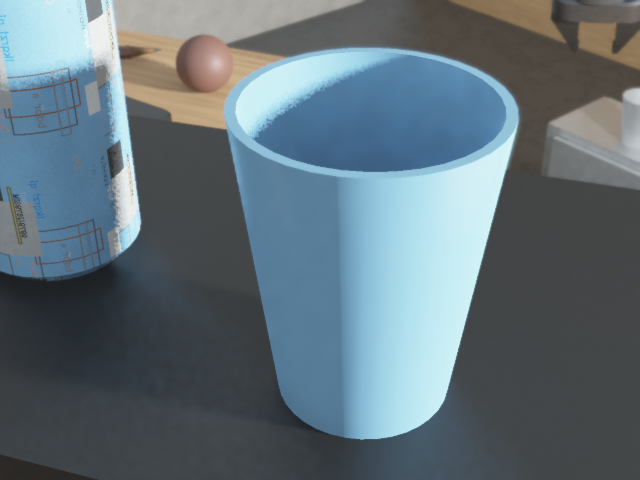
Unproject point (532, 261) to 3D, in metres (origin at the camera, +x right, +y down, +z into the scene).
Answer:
(0.078, 0.008, 0.350)

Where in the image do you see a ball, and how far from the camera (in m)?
(204,63), 0.641 m

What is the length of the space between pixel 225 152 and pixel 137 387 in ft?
0.497

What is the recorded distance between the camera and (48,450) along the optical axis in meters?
0.274

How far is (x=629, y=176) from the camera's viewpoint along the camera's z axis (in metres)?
1.850

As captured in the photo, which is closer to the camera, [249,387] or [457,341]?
[457,341]

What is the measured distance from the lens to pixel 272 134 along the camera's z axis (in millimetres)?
272

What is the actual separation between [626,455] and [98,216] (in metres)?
0.188

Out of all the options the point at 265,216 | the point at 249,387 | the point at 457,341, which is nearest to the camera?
the point at 265,216

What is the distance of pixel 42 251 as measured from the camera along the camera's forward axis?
32.7cm

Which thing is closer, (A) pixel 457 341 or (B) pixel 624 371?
(A) pixel 457 341

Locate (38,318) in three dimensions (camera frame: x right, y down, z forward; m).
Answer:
(-0.096, 0.027, 0.324)

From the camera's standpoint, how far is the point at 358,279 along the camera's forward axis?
0.235m

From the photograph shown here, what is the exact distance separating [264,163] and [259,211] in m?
0.018

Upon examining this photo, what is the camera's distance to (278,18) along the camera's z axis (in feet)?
13.618

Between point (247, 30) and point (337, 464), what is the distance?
154.72 inches

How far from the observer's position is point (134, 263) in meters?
0.350

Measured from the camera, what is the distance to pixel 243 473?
266mm
